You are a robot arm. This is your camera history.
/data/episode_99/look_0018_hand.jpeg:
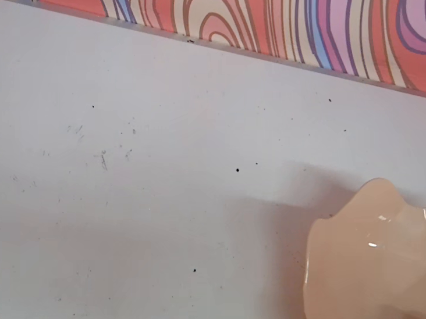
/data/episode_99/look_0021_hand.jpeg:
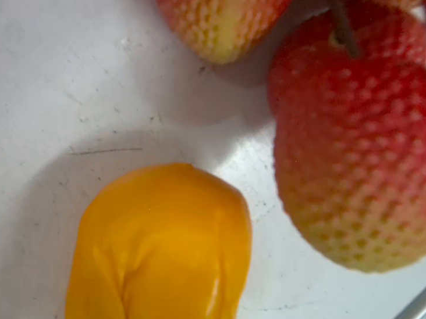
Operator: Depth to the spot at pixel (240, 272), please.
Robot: ~8.7 centimetres
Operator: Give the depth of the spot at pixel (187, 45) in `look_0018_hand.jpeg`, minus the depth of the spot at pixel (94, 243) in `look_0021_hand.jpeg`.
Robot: 45.0 centimetres
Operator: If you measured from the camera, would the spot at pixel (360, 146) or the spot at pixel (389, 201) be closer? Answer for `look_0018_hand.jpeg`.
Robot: the spot at pixel (389, 201)
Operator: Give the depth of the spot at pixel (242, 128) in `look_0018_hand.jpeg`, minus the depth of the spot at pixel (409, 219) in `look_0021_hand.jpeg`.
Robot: 40.1 centimetres
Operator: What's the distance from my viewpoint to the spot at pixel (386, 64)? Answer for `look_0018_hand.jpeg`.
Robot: ~63.4 centimetres
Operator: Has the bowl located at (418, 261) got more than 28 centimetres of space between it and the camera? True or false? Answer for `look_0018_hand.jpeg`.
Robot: true
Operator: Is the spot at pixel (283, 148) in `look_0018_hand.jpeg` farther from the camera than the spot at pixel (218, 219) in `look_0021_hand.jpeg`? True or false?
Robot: true
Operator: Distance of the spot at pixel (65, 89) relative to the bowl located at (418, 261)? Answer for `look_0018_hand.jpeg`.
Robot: ~38.9 centimetres
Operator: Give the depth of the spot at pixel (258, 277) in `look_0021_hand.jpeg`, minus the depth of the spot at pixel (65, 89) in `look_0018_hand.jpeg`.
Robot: -28.1 centimetres
